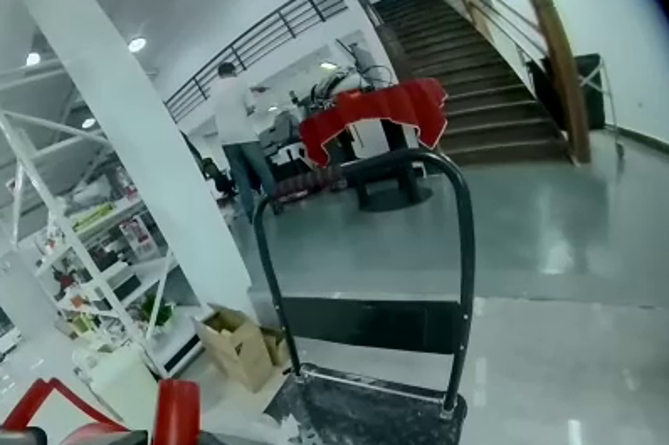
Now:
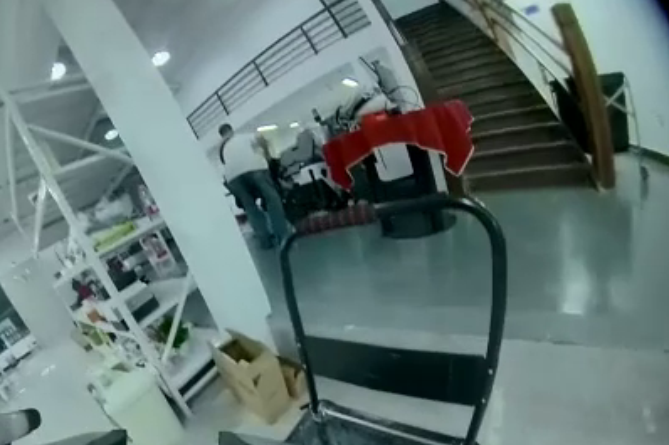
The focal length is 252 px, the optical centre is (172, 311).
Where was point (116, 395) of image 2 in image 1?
[102, 374]
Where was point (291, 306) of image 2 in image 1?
[267, 269]
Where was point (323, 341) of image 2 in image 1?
[300, 301]
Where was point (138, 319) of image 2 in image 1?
[120, 298]
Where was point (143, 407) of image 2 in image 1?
[129, 383]
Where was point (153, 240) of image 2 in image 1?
[134, 225]
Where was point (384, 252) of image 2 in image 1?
[361, 224]
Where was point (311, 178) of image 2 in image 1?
[289, 158]
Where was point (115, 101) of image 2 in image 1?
[91, 86]
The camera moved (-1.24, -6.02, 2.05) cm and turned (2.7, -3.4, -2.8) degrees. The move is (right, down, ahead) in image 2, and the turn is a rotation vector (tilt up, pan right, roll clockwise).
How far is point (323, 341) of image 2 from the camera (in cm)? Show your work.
In image 1: (300, 301)
Lens distortion: too large to triangulate
Depth by eye ≈ 64.1 cm
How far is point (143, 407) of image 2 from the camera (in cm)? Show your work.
In image 1: (129, 383)
Lens distortion: small
With the camera's turn undone = (129, 383) rotated by (-2.7, 3.4, 2.8) degrees = (140, 393)
Disparity in y = 393 − 407 = -14 px
Pixels from centre = 393 − 311 = 82 px
Depth = (focal length × move down − pixels from centre × move ahead) ÷ disparity = (252 × (-6.02) − 82 × 2.05) ÷ (-14) = (-1517.04 − 168.1) ÷ (-14) = -1685.14 ÷ (-14) = 120.4 cm
